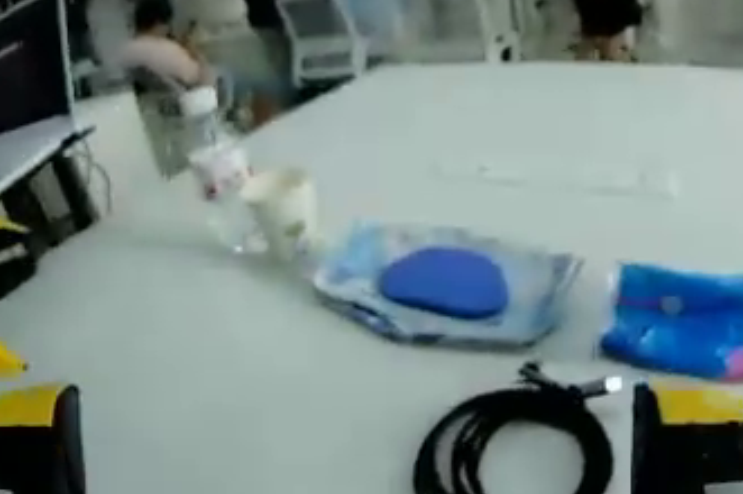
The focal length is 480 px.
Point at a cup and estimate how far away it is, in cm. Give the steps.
Pixel: (281, 198)
Edge pixels: (256, 226), (316, 195)
Span in pixels = √((316 − 256)² + (226 − 195)²) = 68 px
Real span ≈ 6.4 cm
Distance = focal length × real span / span in pixels = 480 × 6.4 / 68 = 45.2 cm
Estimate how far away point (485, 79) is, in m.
0.978
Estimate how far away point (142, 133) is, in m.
2.085
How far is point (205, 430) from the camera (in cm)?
28.6
